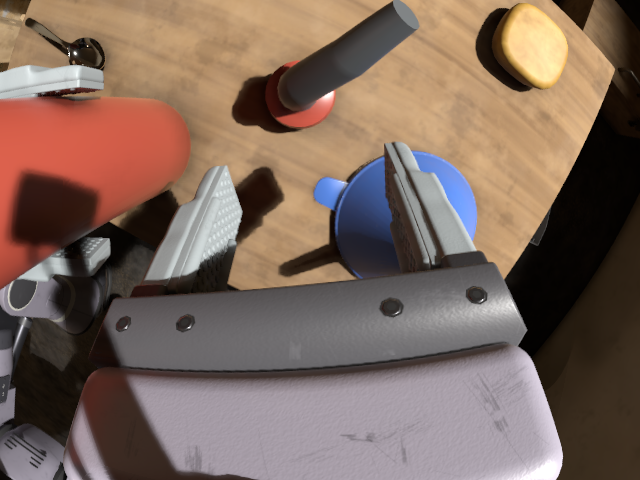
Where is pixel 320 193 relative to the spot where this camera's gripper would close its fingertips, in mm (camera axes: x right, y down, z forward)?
(6, -6, 92)

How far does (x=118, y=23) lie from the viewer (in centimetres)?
19.3

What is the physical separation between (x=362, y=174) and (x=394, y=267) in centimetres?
7.0

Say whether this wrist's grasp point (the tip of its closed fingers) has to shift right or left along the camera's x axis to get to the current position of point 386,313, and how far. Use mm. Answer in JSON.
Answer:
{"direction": "right", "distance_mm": 18}

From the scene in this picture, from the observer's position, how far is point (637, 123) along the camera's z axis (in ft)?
1.633

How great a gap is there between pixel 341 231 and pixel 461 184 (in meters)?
0.097

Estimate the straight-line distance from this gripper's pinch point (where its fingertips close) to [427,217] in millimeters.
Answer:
71

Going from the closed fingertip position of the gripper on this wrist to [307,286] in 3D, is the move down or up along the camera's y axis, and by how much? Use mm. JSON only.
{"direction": "down", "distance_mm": 38}

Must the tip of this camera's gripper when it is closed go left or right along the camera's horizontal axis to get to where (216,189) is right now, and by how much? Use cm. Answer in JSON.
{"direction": "left", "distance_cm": 3.7}

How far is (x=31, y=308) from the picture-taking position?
0.451 metres

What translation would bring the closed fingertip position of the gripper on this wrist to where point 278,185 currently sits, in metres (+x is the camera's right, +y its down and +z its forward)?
(-0.026, -0.012, 0.092)

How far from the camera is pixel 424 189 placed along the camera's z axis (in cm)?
10.6

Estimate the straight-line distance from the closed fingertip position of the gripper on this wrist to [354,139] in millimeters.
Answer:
96

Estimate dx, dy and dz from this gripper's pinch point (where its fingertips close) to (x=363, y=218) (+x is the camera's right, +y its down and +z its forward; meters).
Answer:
(0.035, 0.014, 0.072)

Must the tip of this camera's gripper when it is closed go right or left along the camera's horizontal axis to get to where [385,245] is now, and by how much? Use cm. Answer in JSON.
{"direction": "right", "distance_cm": 4.7}

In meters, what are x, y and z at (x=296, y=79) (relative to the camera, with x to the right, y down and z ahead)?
(-0.012, -0.083, 0.156)

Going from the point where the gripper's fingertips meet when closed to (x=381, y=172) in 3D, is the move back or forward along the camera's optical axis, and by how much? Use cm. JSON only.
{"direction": "forward", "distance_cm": 7.2}

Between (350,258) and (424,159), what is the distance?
92 mm

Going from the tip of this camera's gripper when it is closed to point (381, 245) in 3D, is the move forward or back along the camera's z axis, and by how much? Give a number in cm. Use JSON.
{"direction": "forward", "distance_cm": 6.1}

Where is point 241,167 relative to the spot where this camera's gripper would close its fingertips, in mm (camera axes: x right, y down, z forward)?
(-53, -26, 87)
